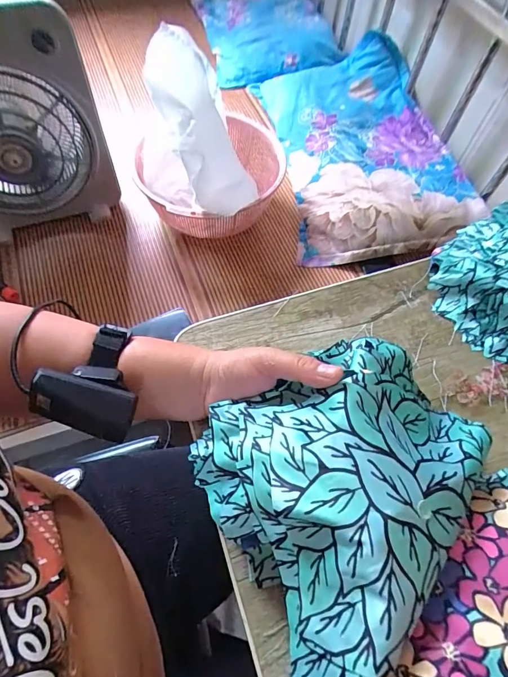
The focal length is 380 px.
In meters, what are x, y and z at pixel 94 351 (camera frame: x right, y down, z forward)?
(-0.123, 0.010, 0.294)

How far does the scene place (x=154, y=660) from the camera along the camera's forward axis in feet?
1.030

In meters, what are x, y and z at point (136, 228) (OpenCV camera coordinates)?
(-0.247, -0.231, 0.805)

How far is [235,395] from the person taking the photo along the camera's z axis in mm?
288

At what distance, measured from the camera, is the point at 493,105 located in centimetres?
83.4

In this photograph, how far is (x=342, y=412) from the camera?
0.240 meters

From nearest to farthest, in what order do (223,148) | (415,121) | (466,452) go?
(466,452)
(223,148)
(415,121)

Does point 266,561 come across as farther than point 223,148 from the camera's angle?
No

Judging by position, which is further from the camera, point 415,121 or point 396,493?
point 415,121

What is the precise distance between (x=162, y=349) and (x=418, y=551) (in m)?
0.219

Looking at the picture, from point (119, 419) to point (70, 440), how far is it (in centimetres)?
43.6

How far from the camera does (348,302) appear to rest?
0.388m

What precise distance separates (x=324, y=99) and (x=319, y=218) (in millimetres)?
448

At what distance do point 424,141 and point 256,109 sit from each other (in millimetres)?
471

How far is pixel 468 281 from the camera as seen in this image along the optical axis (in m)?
0.373

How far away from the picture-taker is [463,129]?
2.901ft

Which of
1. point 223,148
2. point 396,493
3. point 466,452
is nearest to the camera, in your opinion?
point 396,493

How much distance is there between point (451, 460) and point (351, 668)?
0.425 ft

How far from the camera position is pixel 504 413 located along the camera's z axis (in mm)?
336

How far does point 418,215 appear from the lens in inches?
31.42

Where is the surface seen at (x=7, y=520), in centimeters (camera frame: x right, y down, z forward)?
(-13.0, 9.6, 20.2)

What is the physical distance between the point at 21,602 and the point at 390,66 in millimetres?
1340

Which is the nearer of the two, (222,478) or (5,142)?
(222,478)
